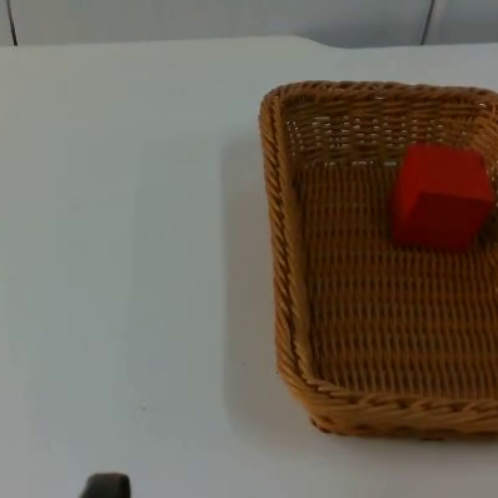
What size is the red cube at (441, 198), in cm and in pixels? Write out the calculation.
Physical size ≈ 7.0 cm
Edge pixels: (435, 249), (449, 146)
Size in pixels = √((449 − 435)² + (249 − 146)²) = 104 px
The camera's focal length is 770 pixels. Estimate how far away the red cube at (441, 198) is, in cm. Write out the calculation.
Depth = focal length × physical size ÷ size in pixels = 770 × 7.0 ÷ 104 = 51.8 cm
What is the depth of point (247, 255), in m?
0.554
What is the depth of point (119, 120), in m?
0.662
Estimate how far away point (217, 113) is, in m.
0.670
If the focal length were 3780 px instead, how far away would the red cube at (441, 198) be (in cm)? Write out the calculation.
Depth = focal length × physical size ÷ size in pixels = 3780 × 7.0 ÷ 104 = 254.4 cm
